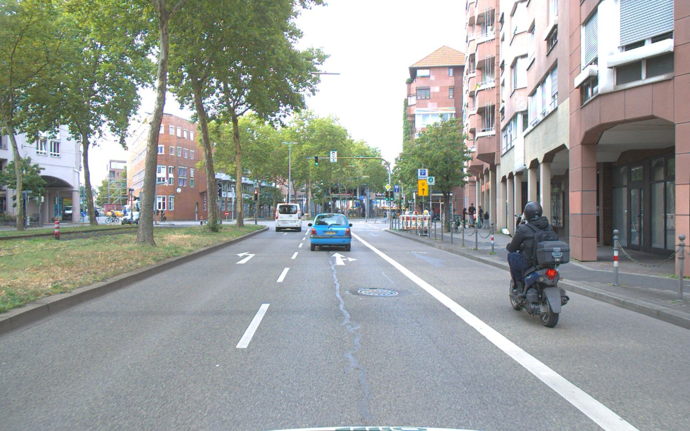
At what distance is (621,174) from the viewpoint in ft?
74.8

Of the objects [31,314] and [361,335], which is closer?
[361,335]

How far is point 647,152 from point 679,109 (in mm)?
7265

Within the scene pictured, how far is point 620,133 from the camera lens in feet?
50.8

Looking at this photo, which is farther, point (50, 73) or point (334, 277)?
point (50, 73)

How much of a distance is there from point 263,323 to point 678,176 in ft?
31.0

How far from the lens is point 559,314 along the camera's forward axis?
24.1 ft

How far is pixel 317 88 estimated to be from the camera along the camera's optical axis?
43.0 m

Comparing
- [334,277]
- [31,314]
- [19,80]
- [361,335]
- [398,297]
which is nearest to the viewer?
[361,335]

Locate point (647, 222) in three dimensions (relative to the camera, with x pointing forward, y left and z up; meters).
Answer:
(19.03, -9.72, -0.34)

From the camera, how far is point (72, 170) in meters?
71.0

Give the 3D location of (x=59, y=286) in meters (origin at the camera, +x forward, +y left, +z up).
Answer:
(9.43, 4.73, -1.15)

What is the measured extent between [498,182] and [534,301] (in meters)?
29.7

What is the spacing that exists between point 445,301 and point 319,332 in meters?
3.15

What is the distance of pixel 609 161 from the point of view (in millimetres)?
22636

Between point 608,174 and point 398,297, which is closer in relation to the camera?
point 398,297

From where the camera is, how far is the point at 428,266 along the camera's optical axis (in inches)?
622

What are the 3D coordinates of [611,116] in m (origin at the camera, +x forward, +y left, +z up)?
(13.79, -6.20, 2.16)

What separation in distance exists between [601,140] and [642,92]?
9.59 ft

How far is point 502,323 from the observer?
8059 millimetres

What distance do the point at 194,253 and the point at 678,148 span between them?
13.1 meters

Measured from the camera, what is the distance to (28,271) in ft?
39.8

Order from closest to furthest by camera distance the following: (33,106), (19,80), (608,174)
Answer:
(608,174), (19,80), (33,106)
